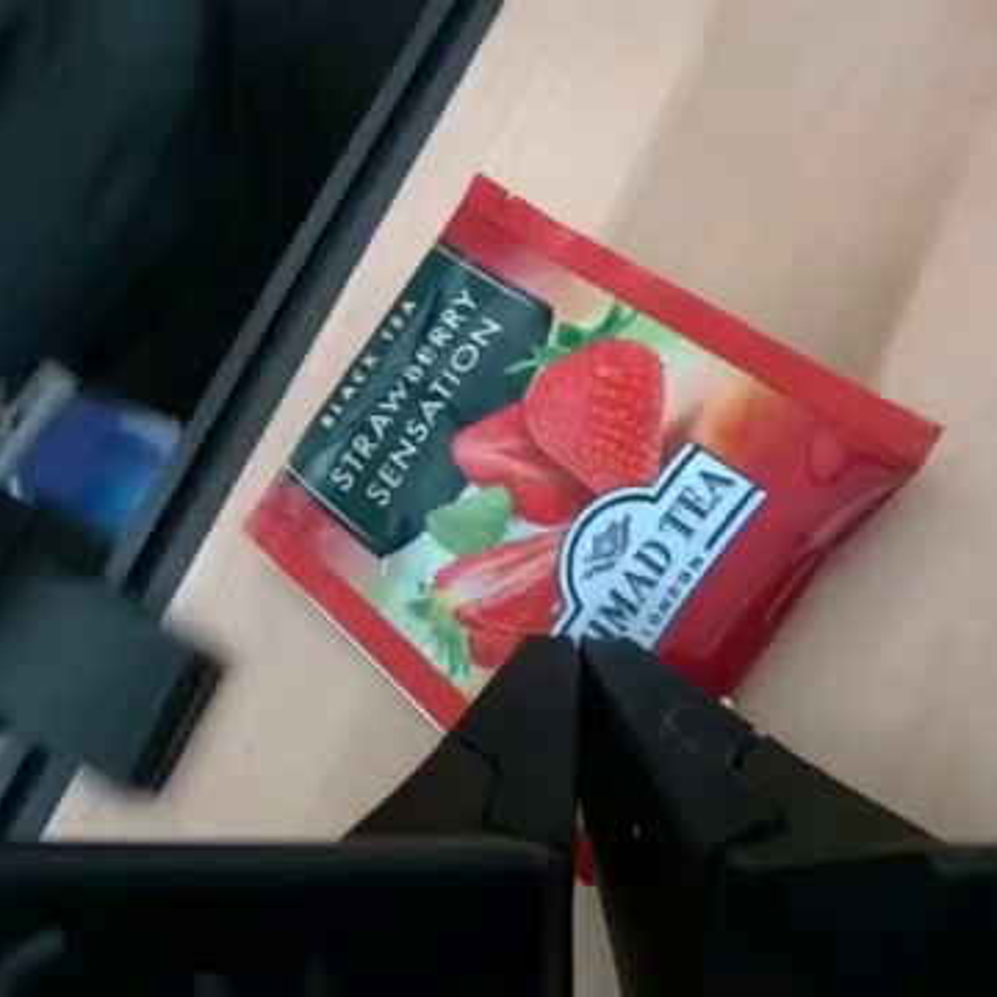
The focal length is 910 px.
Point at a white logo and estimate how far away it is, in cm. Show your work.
Position in the image: (652, 535)
Edge pixels: (590, 508), (694, 586)
Apparent size = √((694 - 590)² + (586 - 508)²) = 130 px
Physical size ≈ 1.6 cm
Depth = focal length × physical size / apparent size = 910 × 1.6 / 130 = 11.2 cm
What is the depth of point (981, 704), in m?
0.093
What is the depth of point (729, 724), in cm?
8.0
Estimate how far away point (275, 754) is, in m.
0.126
